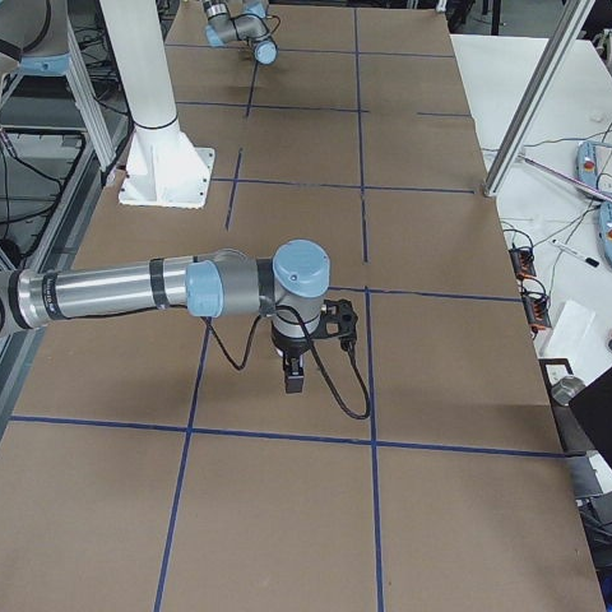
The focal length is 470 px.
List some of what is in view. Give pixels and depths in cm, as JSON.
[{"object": "aluminium frame post", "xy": [566, 29], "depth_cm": 102.9}]
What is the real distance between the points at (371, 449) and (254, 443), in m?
0.250
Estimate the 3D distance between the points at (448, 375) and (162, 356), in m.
0.675
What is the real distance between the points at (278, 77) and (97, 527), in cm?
164.5
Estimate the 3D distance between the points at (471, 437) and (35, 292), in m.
0.896
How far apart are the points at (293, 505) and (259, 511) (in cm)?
6.9
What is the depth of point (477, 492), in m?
0.952
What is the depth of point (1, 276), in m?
0.718
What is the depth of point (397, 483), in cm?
96.0
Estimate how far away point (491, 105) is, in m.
1.906
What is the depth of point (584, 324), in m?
1.287
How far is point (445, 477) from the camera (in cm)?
96.7
